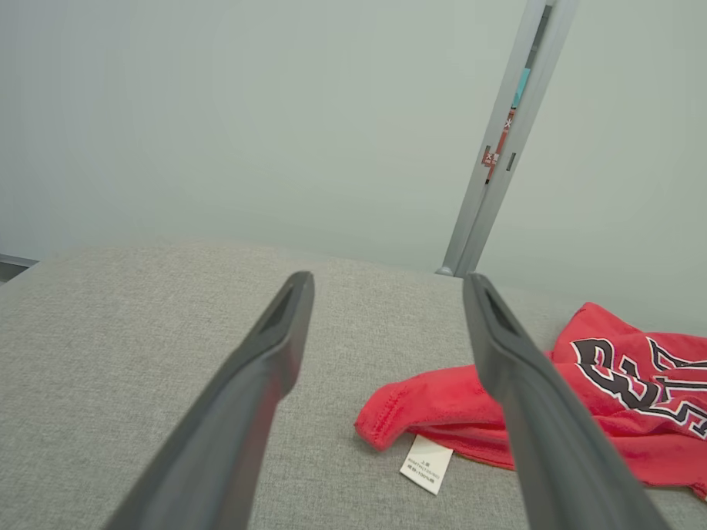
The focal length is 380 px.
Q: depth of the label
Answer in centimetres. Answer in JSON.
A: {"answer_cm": 24}
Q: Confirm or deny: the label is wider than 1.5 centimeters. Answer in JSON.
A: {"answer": true}
